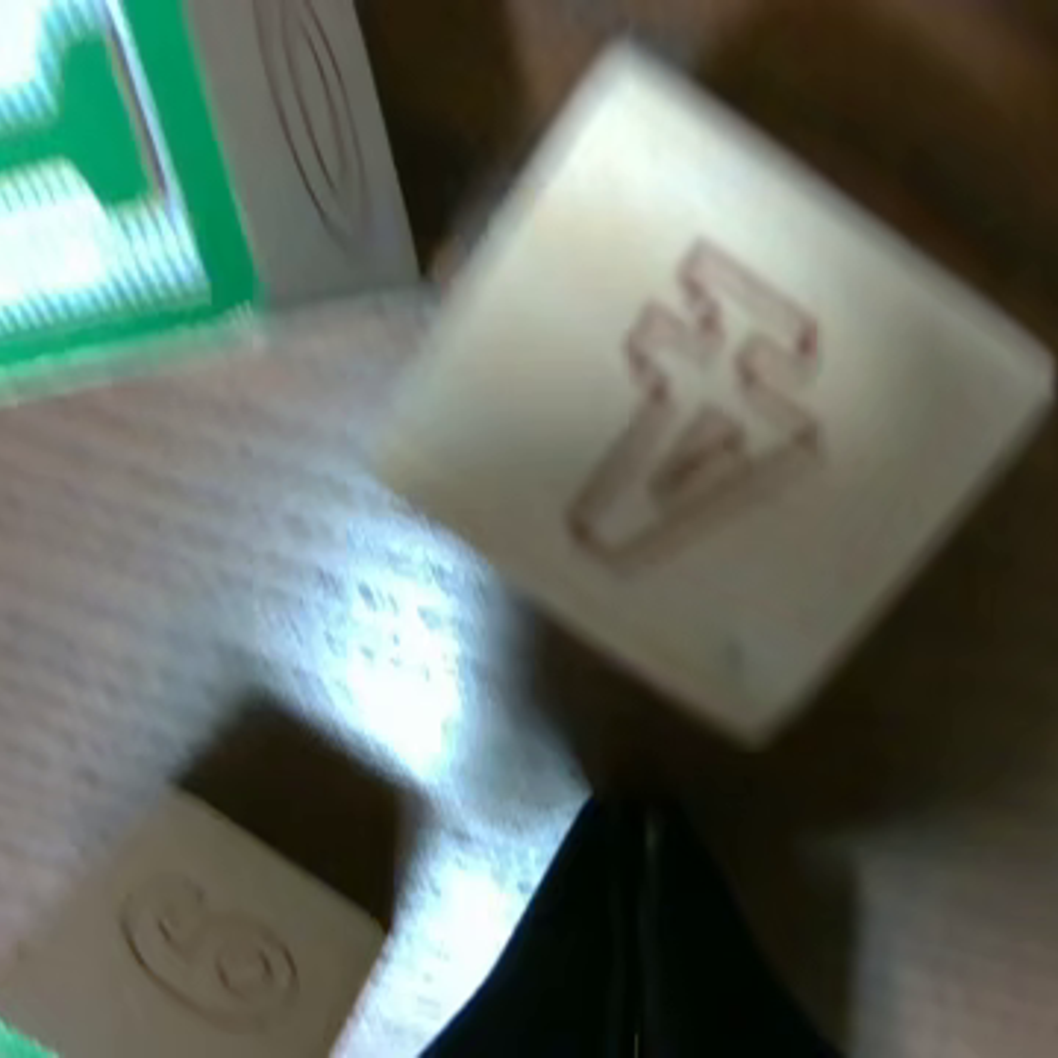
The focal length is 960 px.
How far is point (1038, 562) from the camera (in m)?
0.084
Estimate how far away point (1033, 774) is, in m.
0.090
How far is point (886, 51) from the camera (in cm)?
7.5
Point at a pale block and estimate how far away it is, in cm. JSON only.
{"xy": [718, 407], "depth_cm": 5.2}
